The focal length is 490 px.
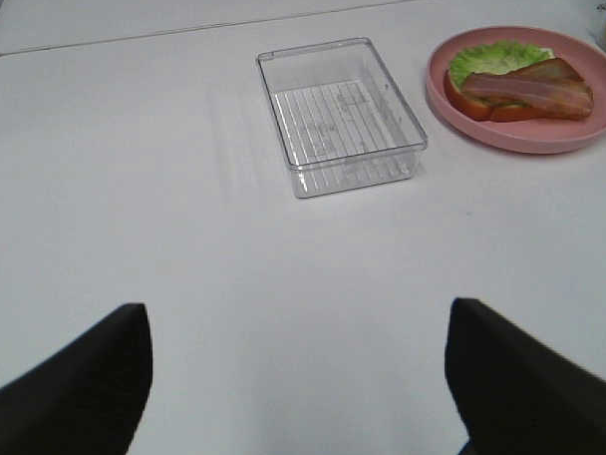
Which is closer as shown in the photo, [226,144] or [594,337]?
[594,337]

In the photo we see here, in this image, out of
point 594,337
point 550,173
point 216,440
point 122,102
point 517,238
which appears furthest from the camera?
point 122,102

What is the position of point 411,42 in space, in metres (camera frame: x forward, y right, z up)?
(0.641, 0.142, 0.243)

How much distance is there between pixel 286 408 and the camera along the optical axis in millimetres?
351

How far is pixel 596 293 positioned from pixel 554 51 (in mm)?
325

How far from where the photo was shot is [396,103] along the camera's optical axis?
49.8 centimetres

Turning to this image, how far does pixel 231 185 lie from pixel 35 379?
1.346 feet

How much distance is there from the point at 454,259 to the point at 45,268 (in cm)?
35.3

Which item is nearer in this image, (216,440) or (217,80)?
(216,440)

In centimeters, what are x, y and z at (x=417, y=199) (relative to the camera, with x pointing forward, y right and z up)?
(47.2, 10.9, 2.7)

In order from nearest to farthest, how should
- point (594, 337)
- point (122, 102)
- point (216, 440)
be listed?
point (216, 440) < point (594, 337) < point (122, 102)

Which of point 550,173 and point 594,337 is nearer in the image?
point 594,337

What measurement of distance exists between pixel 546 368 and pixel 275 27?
660 millimetres

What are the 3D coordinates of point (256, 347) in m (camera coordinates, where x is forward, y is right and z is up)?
(0.380, -0.035, -0.091)

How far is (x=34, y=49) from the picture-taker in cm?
64.5

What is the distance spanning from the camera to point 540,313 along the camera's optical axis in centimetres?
39.5

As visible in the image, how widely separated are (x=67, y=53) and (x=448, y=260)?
546 millimetres

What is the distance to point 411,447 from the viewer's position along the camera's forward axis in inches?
13.18

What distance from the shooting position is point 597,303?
1.312ft

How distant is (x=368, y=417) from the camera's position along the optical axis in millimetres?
347

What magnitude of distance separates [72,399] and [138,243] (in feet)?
1.239

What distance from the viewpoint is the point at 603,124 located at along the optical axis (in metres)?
0.518

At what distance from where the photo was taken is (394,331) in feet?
1.269
